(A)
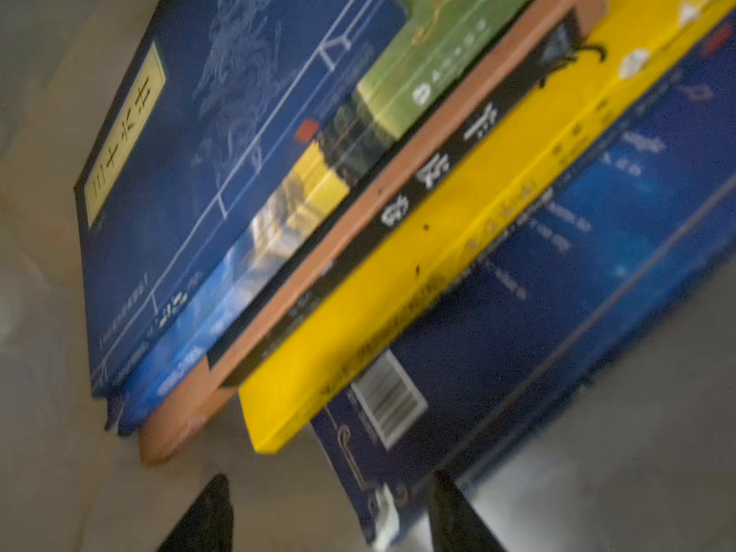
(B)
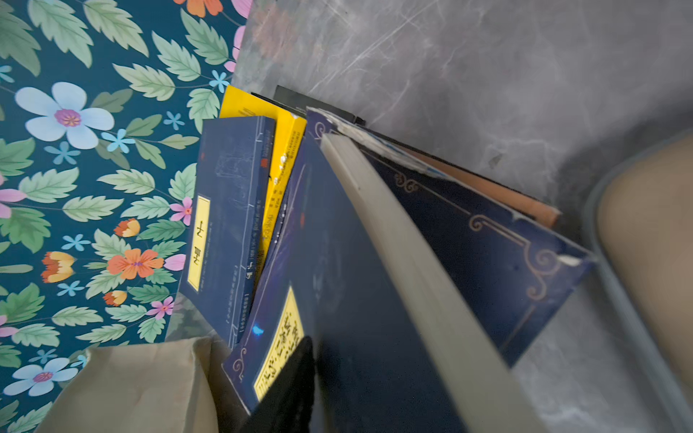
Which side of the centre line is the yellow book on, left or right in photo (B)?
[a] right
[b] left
b

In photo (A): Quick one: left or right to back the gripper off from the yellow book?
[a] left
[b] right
a

